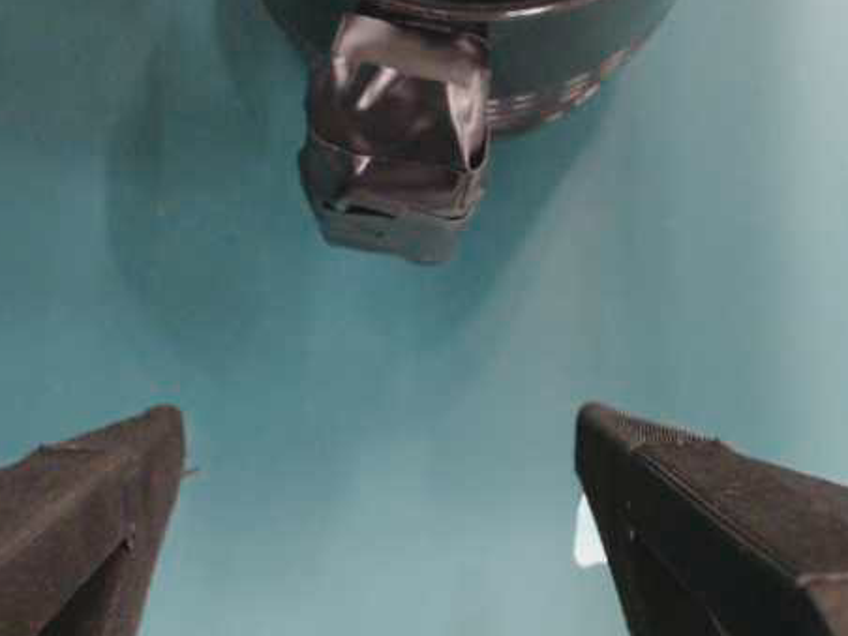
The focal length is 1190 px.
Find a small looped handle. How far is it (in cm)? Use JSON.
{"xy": [393, 160], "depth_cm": 13.9}
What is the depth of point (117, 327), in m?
0.205
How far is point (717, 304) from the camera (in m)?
0.203
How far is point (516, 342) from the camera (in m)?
0.203
